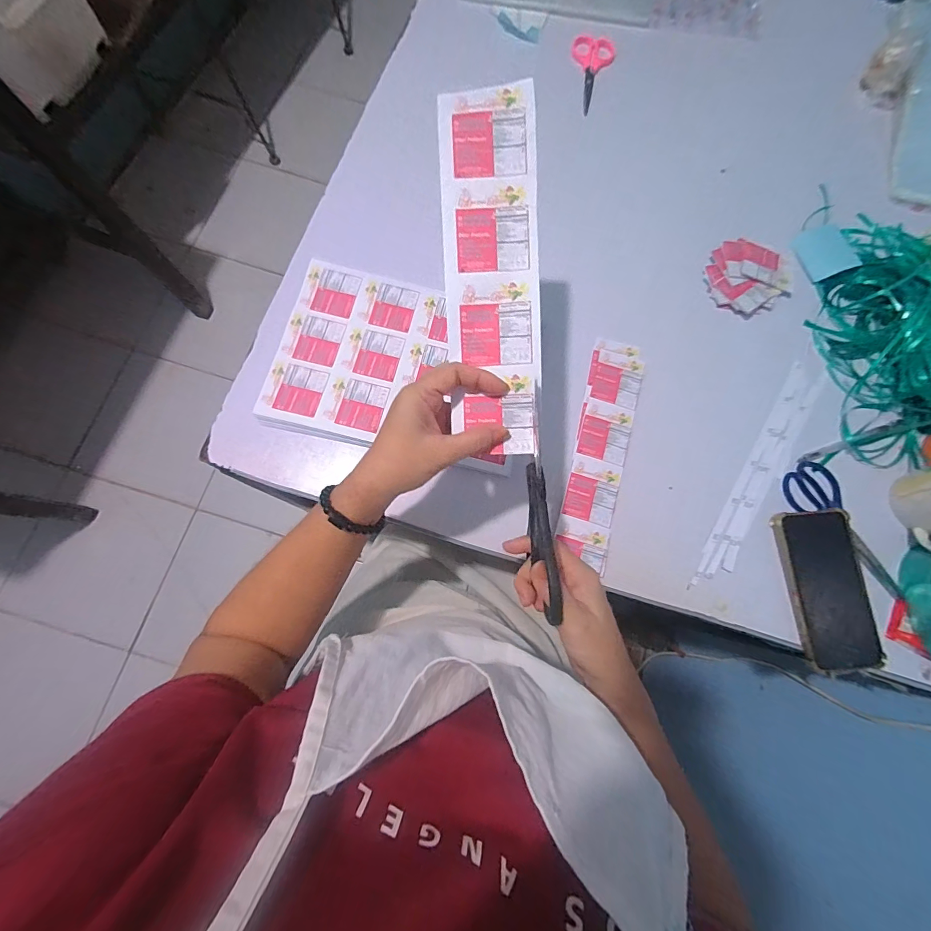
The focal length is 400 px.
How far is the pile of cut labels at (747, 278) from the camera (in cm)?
52.8
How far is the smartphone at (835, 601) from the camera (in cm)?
43.7
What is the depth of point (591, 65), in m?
0.595
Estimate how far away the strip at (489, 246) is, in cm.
32.5
